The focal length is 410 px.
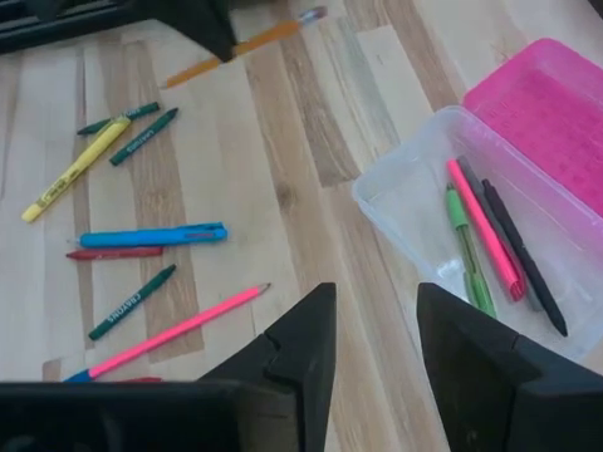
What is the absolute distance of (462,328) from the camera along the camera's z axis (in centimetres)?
7.5

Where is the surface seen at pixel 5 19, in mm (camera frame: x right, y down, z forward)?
(-354, -248, 523)

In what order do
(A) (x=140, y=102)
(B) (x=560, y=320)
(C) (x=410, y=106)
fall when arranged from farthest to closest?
(A) (x=140, y=102)
(C) (x=410, y=106)
(B) (x=560, y=320)

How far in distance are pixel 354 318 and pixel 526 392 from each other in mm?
287

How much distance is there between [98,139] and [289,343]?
0.428 meters

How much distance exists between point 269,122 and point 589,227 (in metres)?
0.309

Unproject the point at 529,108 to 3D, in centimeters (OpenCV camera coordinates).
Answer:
(22.8, -11.8, 38.8)

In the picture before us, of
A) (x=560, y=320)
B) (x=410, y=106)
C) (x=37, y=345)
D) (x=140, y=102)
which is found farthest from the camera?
(x=140, y=102)

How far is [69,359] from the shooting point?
353 mm

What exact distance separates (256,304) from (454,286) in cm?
16.6

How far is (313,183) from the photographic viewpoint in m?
0.390

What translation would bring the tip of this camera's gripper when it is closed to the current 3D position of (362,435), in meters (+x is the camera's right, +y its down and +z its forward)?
(0.025, 0.137, 0.192)

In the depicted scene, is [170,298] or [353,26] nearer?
[170,298]

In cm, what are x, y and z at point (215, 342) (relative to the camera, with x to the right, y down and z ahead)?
(-7.0, 9.6, 34.3)

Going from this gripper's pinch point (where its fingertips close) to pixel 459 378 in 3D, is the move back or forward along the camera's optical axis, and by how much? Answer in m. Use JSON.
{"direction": "back", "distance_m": 0.032}

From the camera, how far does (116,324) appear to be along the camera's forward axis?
361 mm

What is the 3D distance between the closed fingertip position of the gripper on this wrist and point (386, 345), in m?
0.233

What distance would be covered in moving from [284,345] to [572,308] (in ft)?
1.074

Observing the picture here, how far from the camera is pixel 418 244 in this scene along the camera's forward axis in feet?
1.143

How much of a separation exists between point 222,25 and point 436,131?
19.9 centimetres

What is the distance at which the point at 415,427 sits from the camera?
0.971 ft

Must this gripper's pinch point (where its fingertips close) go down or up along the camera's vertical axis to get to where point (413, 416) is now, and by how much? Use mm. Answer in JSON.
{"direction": "down", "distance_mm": 124}

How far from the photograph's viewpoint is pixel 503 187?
355 mm

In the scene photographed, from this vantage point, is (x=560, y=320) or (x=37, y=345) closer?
(x=560, y=320)

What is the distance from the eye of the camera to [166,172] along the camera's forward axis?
417mm

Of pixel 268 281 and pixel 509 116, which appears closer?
pixel 268 281

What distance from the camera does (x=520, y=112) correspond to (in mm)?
389
